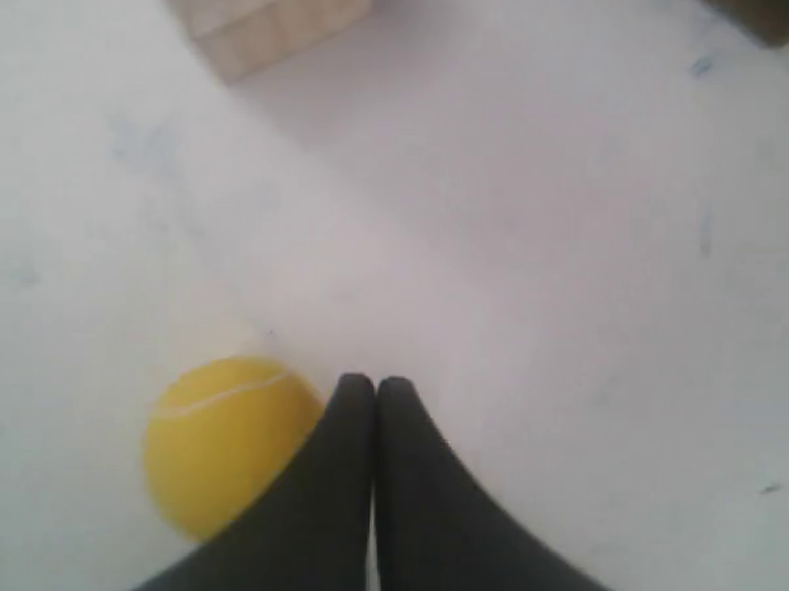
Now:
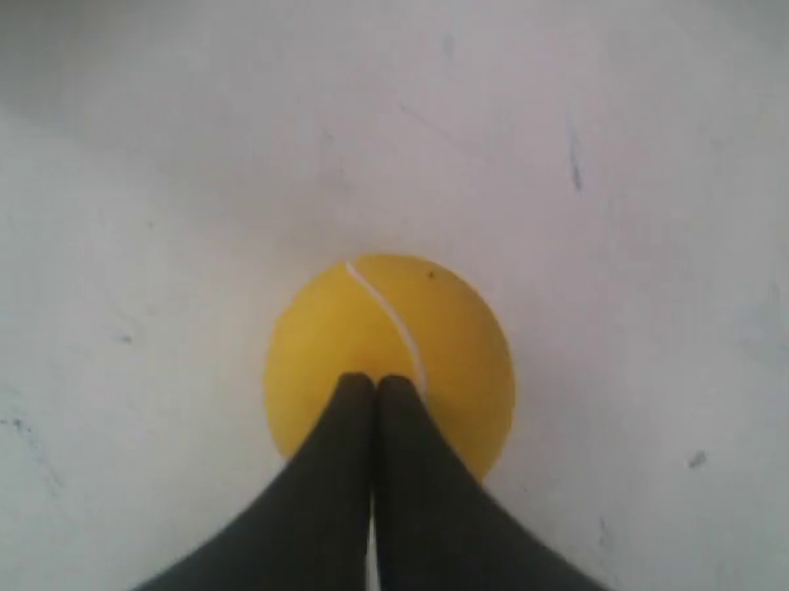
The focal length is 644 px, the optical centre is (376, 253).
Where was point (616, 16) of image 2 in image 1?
[781, 130]
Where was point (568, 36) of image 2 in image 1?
[732, 141]
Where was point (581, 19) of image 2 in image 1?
[748, 128]
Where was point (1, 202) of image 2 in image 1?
[289, 205]
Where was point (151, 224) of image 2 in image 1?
[378, 237]
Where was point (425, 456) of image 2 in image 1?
on the gripper
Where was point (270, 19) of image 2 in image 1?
[491, 100]
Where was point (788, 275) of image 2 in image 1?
out of view
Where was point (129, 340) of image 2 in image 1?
[349, 313]
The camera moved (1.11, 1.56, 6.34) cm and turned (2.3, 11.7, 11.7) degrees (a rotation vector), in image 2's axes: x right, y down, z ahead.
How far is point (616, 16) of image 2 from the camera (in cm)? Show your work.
Match in image 1: (781, 130)
Lens distortion: small
Corrected for the turn = (781, 130) rotated by (-2.3, -11.7, -11.7) degrees = (588, 108)
Disparity in y = 108 - 16 = 92 px
Pixels from centre = 108 - 253 = -145 px
Depth = (focal length * move down - pixels from centre * move ahead) / disparity = (644 * 1.56 - (-145) * 6.34) / 92 = (1004.64 - (-919.3)) / 92 = 1923.94 / 92 = 20.9 cm
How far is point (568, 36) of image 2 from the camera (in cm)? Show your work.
Match in image 1: (732, 141)
Lens distortion: small
Corrected for the turn = (732, 141) rotated by (-2.3, -11.7, -11.7) degrees = (551, 124)
Disparity in y = 124 - 36 = 88 px
Pixels from centre = 124 - 253 = -129 px
Depth = (focal length * move down - pixels from centre * move ahead) / disparity = (644 * 1.56 - (-129) * 6.34) / 88 = (1004.64 - (-817.86)) / 88 = 1822.5 / 88 = 20.7 cm
